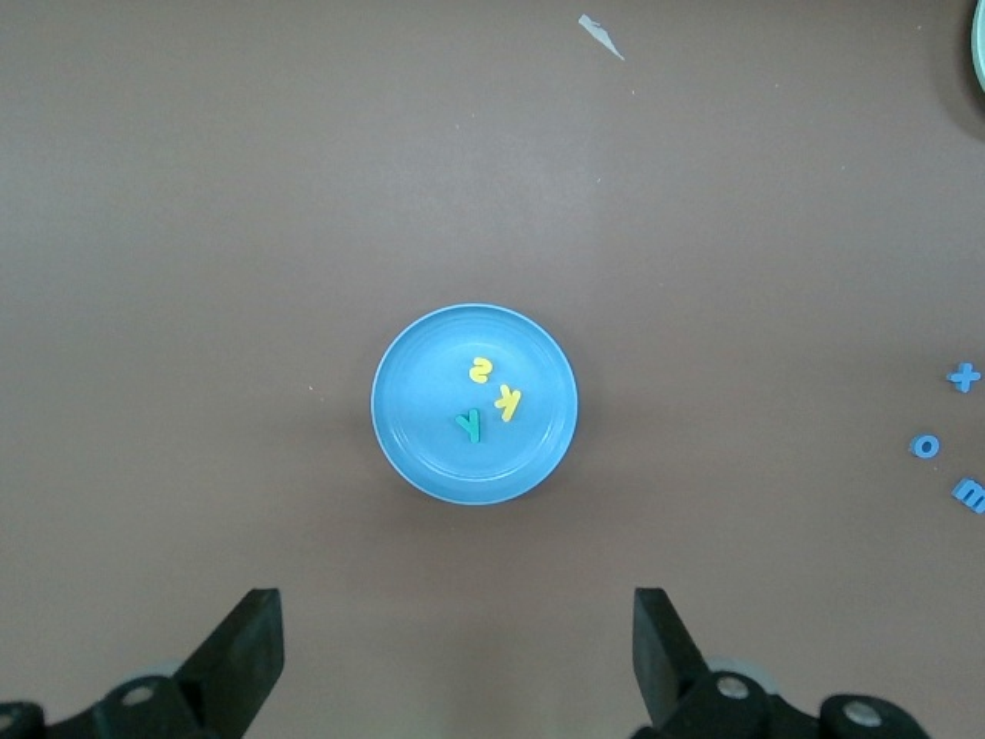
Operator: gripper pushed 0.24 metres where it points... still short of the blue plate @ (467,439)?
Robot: Yes
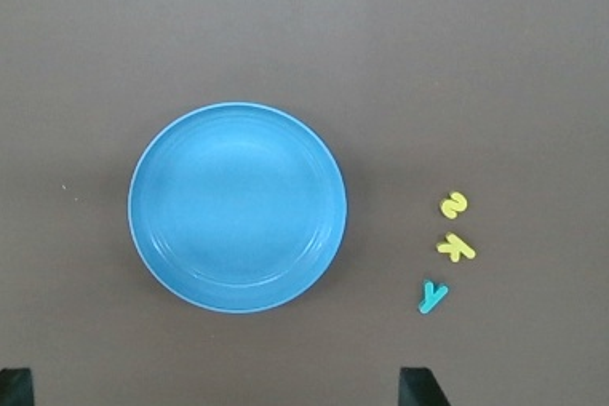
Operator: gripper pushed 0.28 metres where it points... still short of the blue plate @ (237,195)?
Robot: Yes
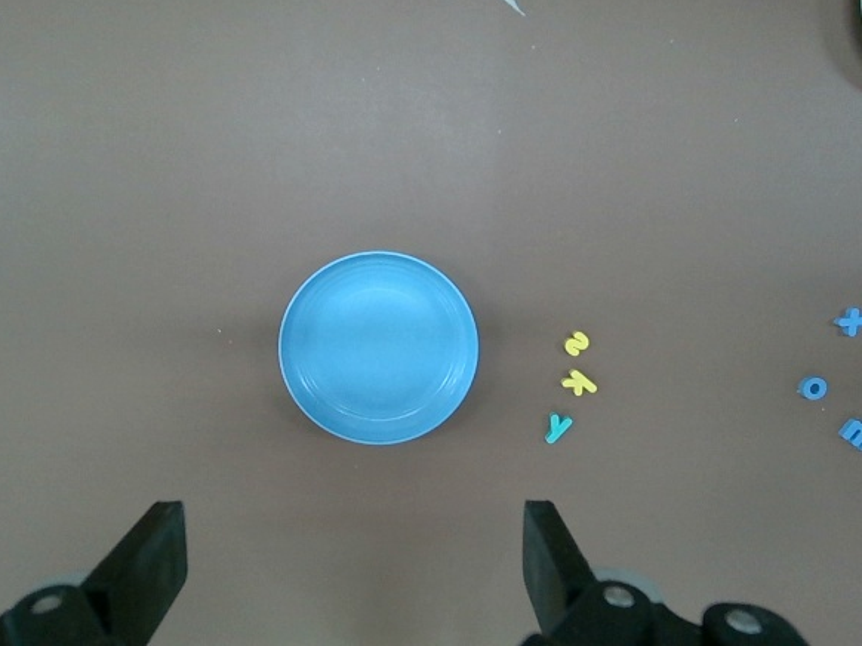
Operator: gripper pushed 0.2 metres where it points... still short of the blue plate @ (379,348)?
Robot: Yes
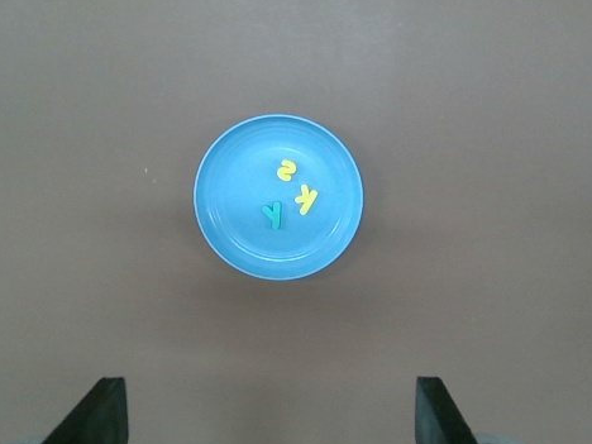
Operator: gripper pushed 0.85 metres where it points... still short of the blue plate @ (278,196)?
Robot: No
